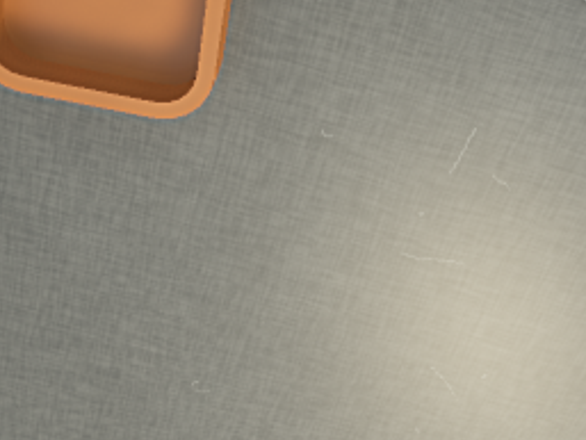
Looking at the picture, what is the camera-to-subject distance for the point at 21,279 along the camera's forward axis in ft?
1.507

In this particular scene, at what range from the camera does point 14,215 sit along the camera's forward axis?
1.444 ft

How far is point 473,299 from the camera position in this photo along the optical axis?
44.5 cm

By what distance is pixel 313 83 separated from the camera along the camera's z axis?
0.393 metres

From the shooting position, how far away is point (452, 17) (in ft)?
1.225

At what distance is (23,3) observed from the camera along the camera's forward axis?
38.2 centimetres
